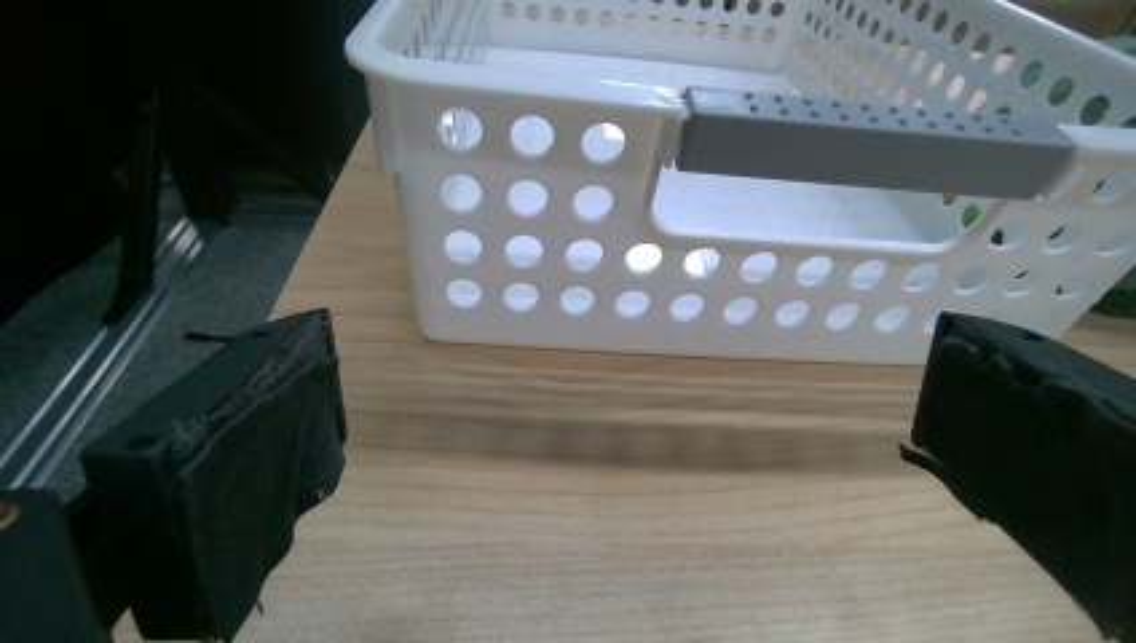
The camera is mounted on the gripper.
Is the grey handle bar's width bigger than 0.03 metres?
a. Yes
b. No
b
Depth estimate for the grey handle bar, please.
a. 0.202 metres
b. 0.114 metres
b
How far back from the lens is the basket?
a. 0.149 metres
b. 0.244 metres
a
